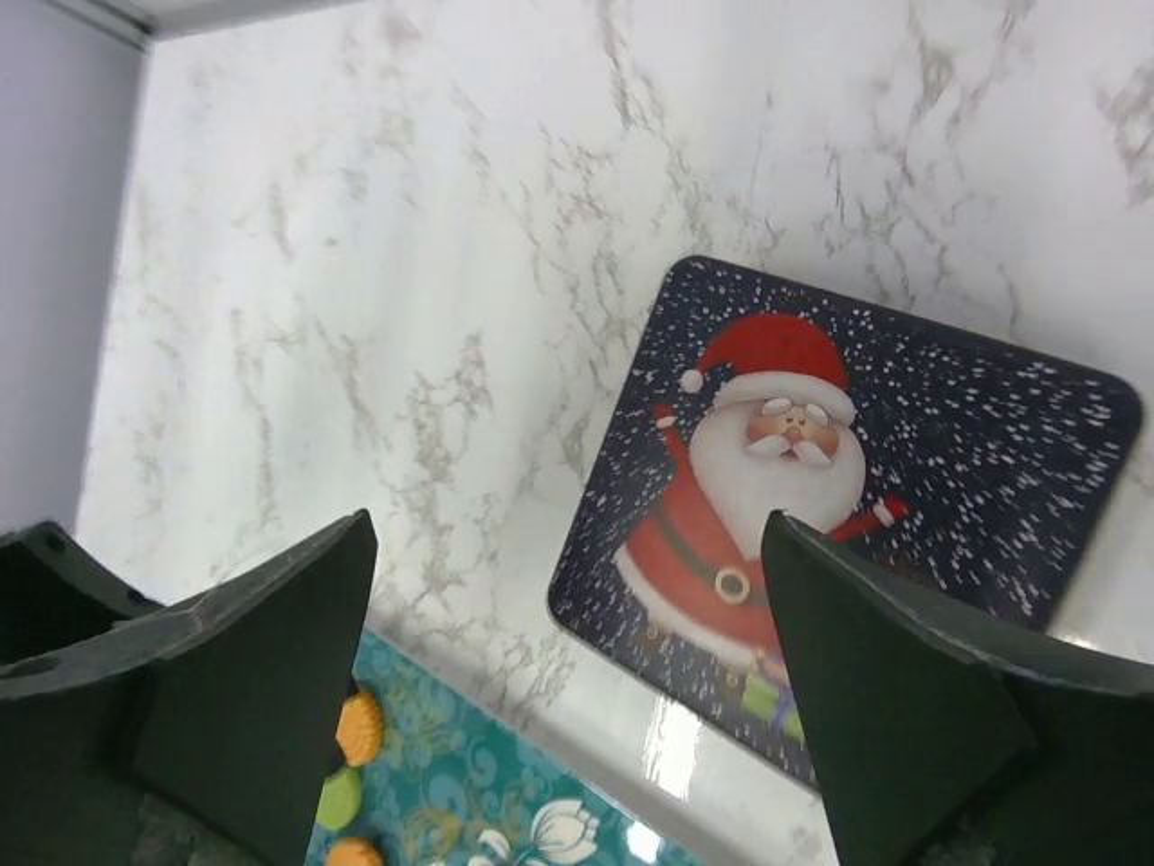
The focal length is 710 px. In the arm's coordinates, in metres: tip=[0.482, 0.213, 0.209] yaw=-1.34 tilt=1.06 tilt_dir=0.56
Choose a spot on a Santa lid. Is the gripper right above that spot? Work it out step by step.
Santa lid: at (783, 356)
Spot straight below the gripper: (746, 520)
Error right in the picture ≈ 0.016 m
Error up in the picture ≈ 0.060 m
Picture right, in the arm's axes = (cos(yaw), sin(yaw)) = (cos(-1.34), sin(-1.34)) = (0.229, -0.973)
Picture up, in the arm's axes = (-sin(yaw), cos(yaw)) = (0.973, 0.229)
Move = error right · picture right + error up · picture up = 0.016 · (0.229, -0.973) + 0.060 · (0.973, 0.229) = (0.062, -0.002) m
Goal = tip + move = (0.482, 0.213) + (0.062, -0.002) = (0.544, 0.211) m
Distance to move = √(0.062² + (-0.002)²) = 0.062 m
Lined up (within 0.02 m)? 0.062 ≥ 0.02, so no
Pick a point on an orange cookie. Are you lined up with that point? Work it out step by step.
Orange cookie: at (363, 720)
Spot straight below the gripper: (746, 520)
Error right in the picture ≈ -0.255 m
Error up in the picture ≈ -0.122 m
Picture right, in the arm's axes = (cos(yaw), sin(yaw)) = (cos(-1.34), sin(-1.34)) = (0.229, -0.973)
Picture up, in the arm's axes = (-sin(yaw), cos(yaw)) = (0.973, 0.229)
Move = error right · picture right + error up · picture up = -0.255 · (0.229, -0.973) + (-0.122) · (0.973, 0.229) = (-0.177, 0.220) m
Goal = tip + move = (0.482, 0.213) + (-0.177, 0.220) = (0.305, 0.433) m
Distance to move = √((-0.177)² + 0.220²) = 0.282 m
Lined up (within 0.02 m)? 0.282 ≥ 0.02, so no
